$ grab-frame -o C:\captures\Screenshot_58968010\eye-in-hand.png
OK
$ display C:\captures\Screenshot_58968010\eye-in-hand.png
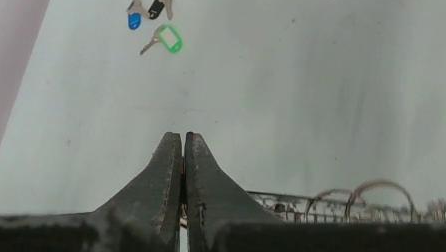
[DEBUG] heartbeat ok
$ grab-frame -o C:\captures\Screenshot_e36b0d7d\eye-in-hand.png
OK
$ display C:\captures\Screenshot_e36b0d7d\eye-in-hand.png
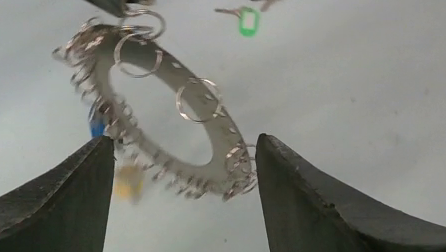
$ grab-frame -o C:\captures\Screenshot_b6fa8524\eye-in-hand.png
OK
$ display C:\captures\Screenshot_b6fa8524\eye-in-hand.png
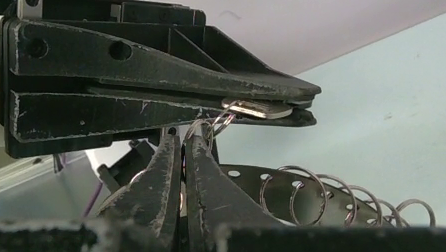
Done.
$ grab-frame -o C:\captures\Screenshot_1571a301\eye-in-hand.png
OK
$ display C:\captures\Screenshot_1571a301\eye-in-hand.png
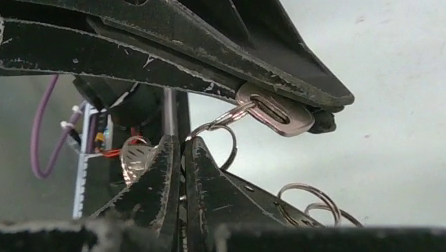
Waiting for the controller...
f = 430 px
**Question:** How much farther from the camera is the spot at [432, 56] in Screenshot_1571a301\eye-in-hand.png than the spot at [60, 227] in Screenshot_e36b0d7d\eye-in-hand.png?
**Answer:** 43.0 cm

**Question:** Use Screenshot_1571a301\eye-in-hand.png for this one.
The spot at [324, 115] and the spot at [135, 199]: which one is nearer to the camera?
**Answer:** the spot at [135, 199]

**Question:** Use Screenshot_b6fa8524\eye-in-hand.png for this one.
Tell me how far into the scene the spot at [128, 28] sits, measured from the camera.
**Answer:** 19.3 cm

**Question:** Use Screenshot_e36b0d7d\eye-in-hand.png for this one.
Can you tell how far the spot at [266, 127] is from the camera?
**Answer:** 47.9 cm

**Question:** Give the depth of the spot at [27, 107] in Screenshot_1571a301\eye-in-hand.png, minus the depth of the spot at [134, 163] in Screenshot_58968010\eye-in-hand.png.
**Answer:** 8.7 cm

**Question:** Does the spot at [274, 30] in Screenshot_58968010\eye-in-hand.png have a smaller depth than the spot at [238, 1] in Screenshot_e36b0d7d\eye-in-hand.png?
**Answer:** yes

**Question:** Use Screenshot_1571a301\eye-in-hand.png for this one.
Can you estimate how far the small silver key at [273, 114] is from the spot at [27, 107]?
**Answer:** 58.0 cm

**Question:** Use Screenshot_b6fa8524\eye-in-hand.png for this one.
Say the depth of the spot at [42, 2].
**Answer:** 17.9 cm

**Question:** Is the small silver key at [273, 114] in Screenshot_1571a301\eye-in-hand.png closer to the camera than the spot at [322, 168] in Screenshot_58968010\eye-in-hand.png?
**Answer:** yes

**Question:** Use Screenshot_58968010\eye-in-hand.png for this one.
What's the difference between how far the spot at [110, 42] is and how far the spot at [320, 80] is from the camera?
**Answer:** 17.8 cm

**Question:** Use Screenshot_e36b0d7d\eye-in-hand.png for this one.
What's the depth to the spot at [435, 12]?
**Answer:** 59.1 cm

